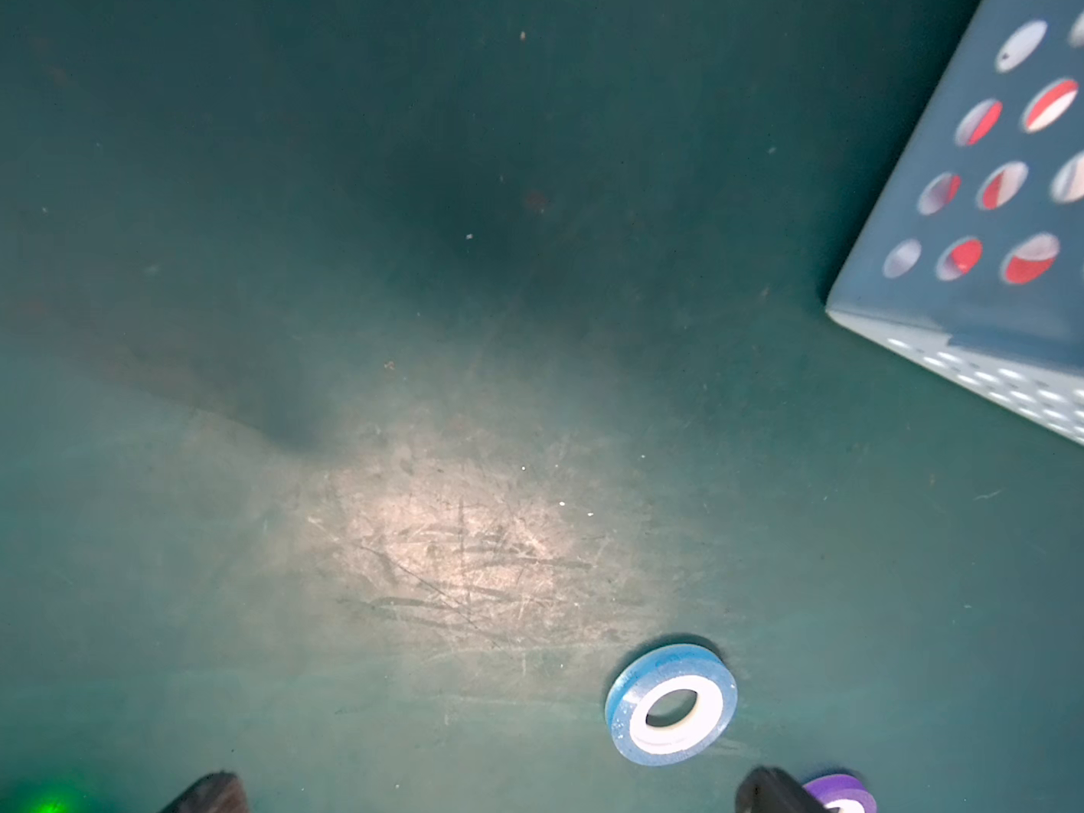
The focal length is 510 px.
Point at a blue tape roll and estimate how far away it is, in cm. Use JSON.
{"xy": [683, 667], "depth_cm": 20.2}
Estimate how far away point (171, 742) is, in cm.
18.4
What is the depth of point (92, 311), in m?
0.127
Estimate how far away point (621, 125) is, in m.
0.130
